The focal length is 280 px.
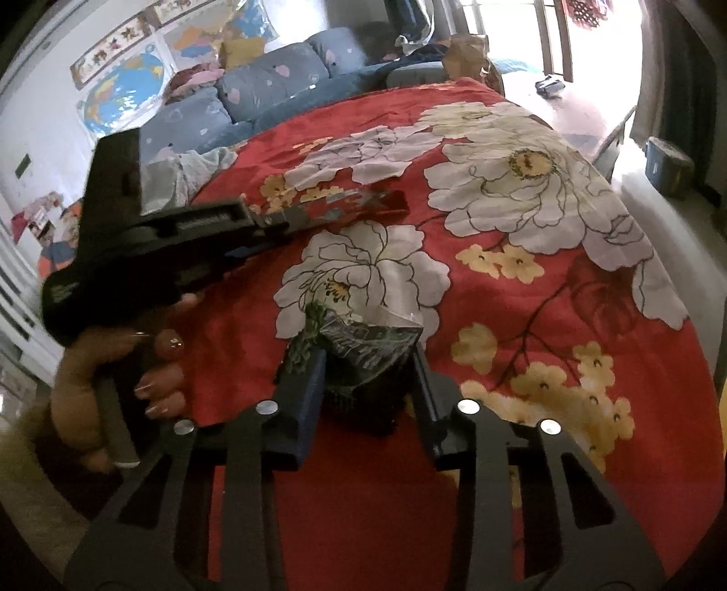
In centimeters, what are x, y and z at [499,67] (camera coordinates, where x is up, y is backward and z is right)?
(128.1, -109.1, 78.0)

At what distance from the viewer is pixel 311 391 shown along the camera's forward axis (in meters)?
0.085

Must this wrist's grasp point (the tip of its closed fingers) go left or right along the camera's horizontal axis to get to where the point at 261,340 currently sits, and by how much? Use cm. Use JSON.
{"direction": "left", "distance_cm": 6.1}

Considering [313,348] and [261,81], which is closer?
[313,348]

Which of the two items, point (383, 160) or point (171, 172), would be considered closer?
point (383, 160)

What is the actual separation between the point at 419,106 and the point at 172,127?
234.3 cm

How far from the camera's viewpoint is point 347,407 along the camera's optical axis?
103mm

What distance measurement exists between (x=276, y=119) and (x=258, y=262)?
1.783 m

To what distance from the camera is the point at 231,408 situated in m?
0.130

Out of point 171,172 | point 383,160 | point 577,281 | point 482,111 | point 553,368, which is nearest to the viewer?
point 553,368

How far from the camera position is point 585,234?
0.125m

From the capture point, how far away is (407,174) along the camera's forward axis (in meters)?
0.211

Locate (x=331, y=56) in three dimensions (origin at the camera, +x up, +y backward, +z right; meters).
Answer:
(2.119, -1.879, -0.299)

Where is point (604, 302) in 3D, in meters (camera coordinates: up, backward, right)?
(-0.007, -0.101, 0.120)

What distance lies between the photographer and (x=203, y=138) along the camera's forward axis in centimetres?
174.5

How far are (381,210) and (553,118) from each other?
0.767m

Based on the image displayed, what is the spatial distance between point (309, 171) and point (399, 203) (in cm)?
12.6

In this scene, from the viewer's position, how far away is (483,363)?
0.106 metres

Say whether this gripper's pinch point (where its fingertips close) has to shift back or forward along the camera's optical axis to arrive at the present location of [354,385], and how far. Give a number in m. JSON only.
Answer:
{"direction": "back", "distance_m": 0.028}

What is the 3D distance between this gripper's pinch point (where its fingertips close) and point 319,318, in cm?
3.2

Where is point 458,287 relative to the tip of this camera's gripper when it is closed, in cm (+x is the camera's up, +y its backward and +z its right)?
(3.7, -0.1, 4.4)

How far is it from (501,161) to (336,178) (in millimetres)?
141

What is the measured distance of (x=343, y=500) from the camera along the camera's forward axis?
87 millimetres

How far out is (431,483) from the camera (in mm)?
83

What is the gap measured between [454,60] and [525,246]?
85.1cm

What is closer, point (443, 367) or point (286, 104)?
point (443, 367)

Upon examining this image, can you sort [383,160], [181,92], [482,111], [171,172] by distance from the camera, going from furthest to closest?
[181,92], [171,172], [482,111], [383,160]
